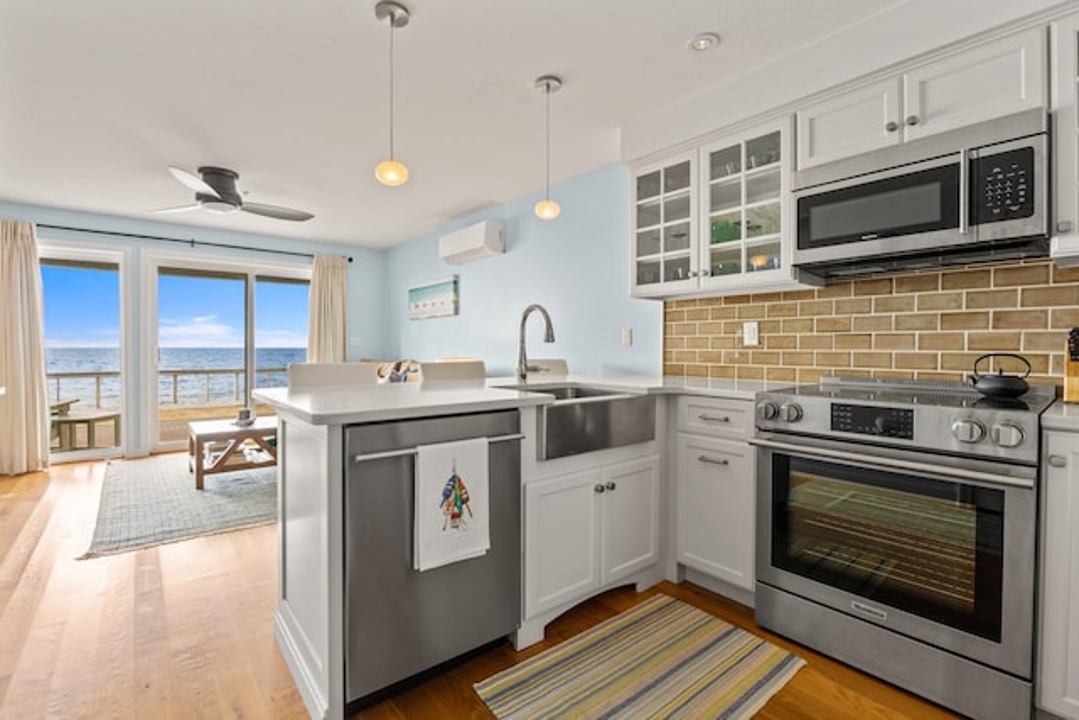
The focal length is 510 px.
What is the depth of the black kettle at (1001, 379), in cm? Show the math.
Endpoints: (970, 375), (1030, 374)
Real size ≈ 19.8 cm
Size in pixels = √((1030 - 970)² + (375 - 374)²) = 60 px
Depth = focal length · real size / size in pixels = 510 · 19.8 / 60 = 168.3 cm
